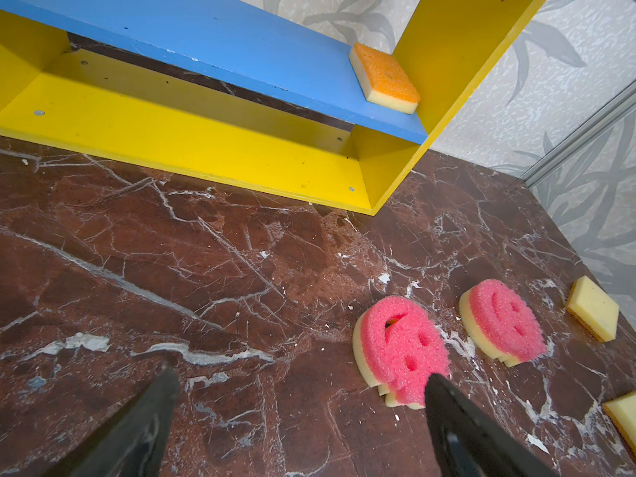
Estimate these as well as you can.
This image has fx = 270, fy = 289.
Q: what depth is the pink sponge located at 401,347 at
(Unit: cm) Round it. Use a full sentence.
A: Measured from the camera, the pink sponge located at 401,347 is 29 centimeters away.
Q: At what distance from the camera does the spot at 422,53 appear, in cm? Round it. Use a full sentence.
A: The distance from the camera to the spot at 422,53 is 37 centimeters.
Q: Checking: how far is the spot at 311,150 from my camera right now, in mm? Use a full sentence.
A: From the lens, the spot at 311,150 is about 466 millimeters away.
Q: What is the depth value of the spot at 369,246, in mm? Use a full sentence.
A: The range from the camera to the spot at 369,246 is 410 millimeters.
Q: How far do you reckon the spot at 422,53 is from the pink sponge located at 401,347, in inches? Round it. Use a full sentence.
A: Between the spot at 422,53 and the pink sponge located at 401,347, the distance is 14 inches.
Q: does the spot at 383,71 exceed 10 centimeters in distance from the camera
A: Yes
